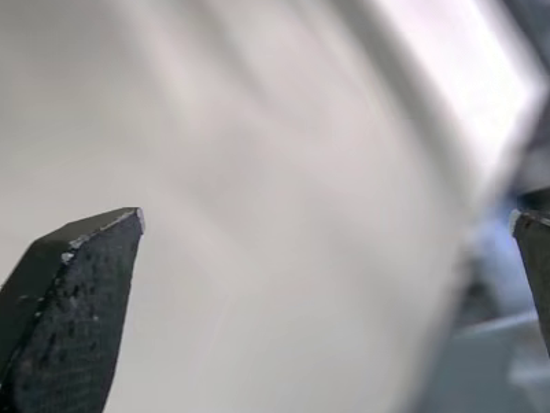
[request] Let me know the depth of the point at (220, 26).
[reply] 239 mm
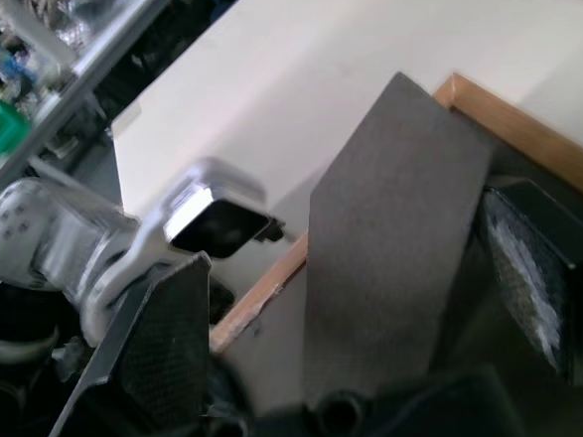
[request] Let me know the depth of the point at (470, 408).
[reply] 47 mm
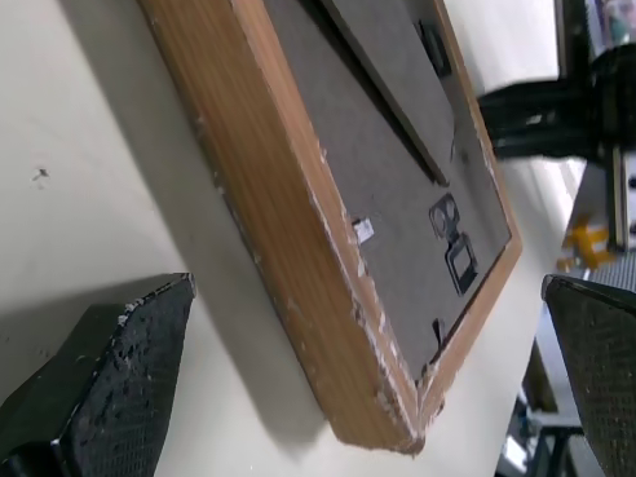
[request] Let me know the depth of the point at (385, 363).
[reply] 108 mm
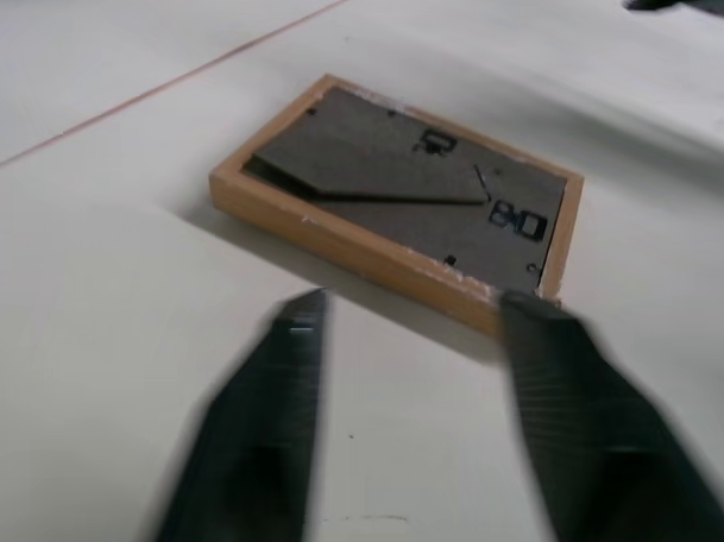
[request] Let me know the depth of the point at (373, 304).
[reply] 211 mm
